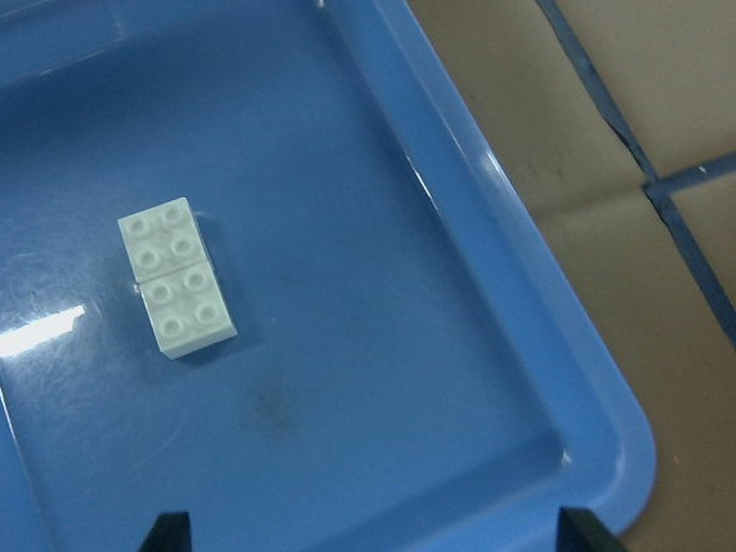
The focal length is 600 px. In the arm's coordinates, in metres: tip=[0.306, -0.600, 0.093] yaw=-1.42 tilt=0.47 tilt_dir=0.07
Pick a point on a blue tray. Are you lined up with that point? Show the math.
Blue tray: at (373, 455)
Spot straight below the gripper: (348, 526)
Gap right in the picture ≈ 0.011 m
Gap up in the picture ≈ 0.029 m
Picture right, in the arm's axes = (cos(yaw), sin(yaw)) = (cos(-1.42), sin(-1.42)) = (0.150, -0.989)
Picture up, in the arm's axes = (-sin(yaw), cos(yaw)) = (0.989, 0.150)
Move = gap right * picture right + gap up * picture up = 0.011 * (0.150, -0.989) + 0.029 * (0.989, 0.150) = (0.030, -0.007) m
Target = tip + move = (0.306, -0.600) + (0.030, -0.007) = (0.336, -0.607) m
Distance to move = sqrt(0.030^2 + (-0.007)^2) = 0.031 m
Lined up (within 0.02 m)? 0.031 >= 0.02, so no
